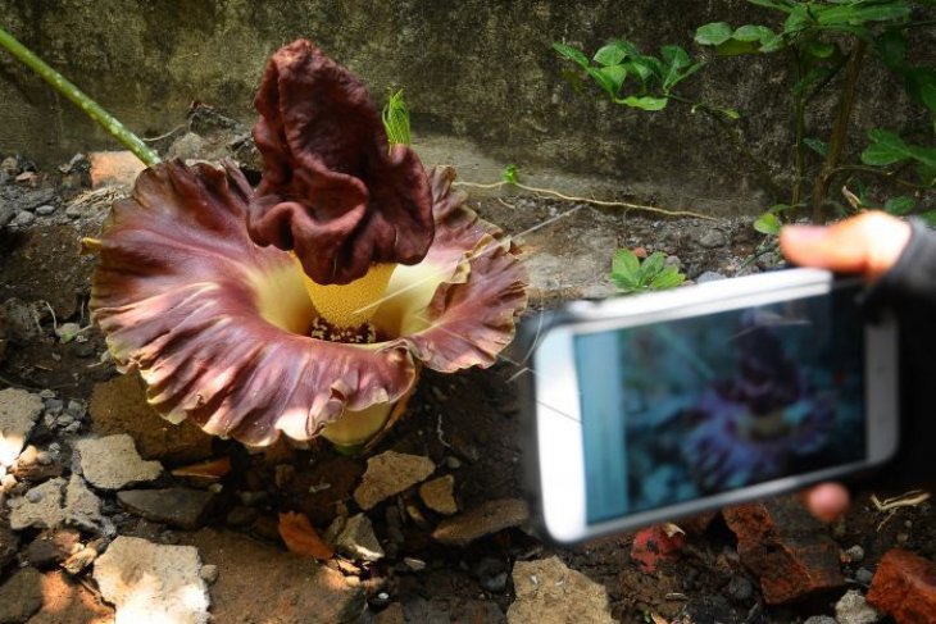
How far away from the viewer does the flowering suweg plant sit? Use meters.
=> 1.26 m
Could you work out the distance between the maroon ruffled petal seen at column 222, row 315 and the gray rock seen at column 171, row 505? Use meters.
=> 0.18 m
Checking: how far is the red brick fragment seen at column 785, row 549 from my camera right now? Use meters.
=> 1.18 m
